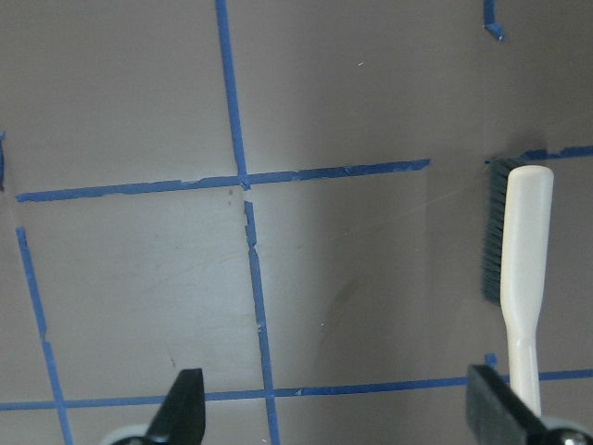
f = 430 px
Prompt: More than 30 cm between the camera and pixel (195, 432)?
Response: No

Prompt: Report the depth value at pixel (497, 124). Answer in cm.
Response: Somewhere near 42.1 cm.

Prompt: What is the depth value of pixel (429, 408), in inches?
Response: Pixel (429, 408) sits about 19.3 in away.

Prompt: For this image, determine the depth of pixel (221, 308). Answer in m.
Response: 0.471 m from the camera.

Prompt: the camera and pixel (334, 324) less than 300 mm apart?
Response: No

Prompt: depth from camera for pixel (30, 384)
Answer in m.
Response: 0.495 m, roughly.

